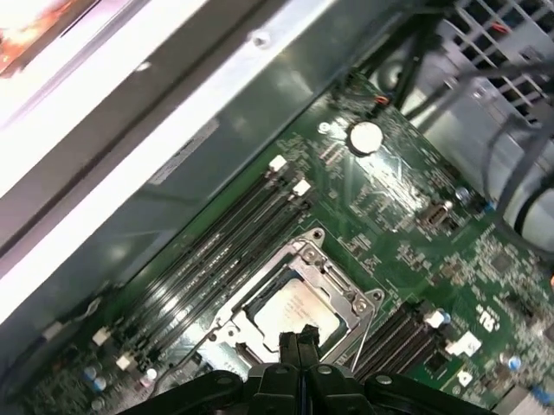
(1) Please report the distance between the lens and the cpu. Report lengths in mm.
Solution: 215 millimetres
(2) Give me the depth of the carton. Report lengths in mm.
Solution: I can't spot any carton.
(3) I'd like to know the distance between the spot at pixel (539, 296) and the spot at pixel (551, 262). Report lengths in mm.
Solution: 25 millimetres
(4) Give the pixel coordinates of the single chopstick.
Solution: I don't see the single chopstick anywhere in the frame.
